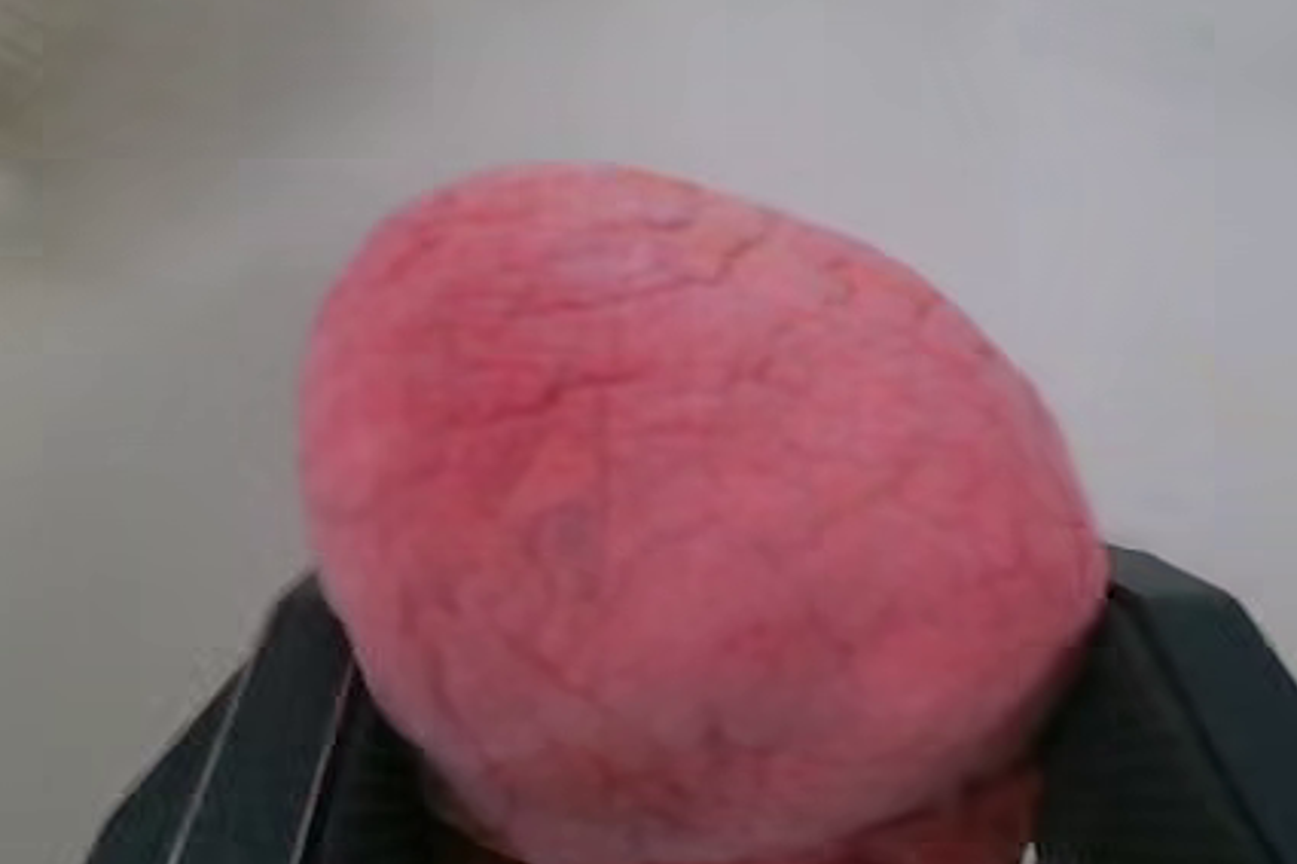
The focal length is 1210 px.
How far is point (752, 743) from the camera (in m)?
0.065
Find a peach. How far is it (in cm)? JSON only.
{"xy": [691, 532], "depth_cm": 6.4}
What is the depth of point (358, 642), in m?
0.067
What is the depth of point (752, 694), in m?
0.064
